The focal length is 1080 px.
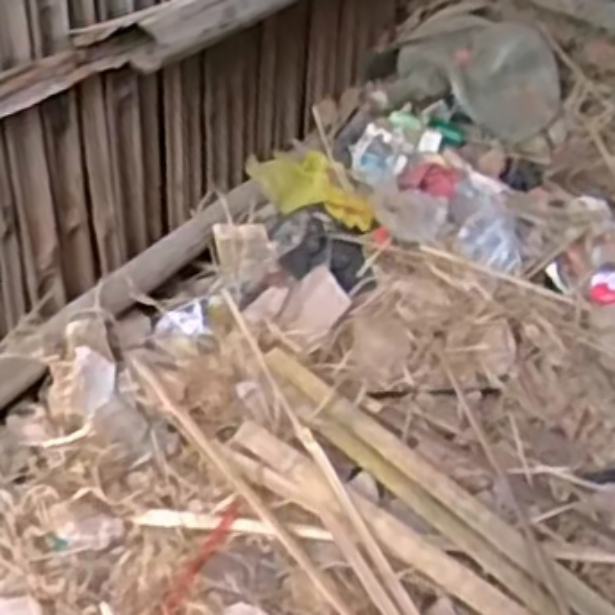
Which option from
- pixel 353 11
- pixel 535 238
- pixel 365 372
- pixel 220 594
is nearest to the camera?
pixel 220 594

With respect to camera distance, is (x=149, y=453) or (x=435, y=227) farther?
(x=435, y=227)

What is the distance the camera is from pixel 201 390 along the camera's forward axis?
3.935 feet

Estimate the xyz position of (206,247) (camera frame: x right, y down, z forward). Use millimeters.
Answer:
(-127, -76, 1370)

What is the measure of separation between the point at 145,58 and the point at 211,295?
0.31m

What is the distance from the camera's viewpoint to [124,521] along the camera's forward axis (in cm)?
105.1

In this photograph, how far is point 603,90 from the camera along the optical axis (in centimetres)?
166.3

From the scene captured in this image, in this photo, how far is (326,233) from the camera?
140.3 centimetres

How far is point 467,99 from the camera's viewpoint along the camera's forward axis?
1582 mm

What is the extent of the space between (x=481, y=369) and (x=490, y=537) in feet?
0.81

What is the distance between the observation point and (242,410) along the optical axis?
3.887ft

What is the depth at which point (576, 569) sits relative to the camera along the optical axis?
103.4cm

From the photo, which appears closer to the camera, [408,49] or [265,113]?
[265,113]

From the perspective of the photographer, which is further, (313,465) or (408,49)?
(408,49)

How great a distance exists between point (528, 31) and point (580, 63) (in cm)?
11.8

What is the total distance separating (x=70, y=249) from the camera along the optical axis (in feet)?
3.96

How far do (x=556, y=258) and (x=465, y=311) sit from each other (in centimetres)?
16.9

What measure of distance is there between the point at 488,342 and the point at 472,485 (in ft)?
0.75

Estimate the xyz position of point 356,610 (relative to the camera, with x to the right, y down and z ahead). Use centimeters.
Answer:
(4.3, 26.4, 98.6)

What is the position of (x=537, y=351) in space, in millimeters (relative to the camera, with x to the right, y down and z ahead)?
(263, 49, 1253)

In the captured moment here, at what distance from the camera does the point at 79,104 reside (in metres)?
1.14

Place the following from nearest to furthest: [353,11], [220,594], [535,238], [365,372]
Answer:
[220,594], [365,372], [535,238], [353,11]

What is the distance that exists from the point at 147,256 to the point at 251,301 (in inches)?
5.24
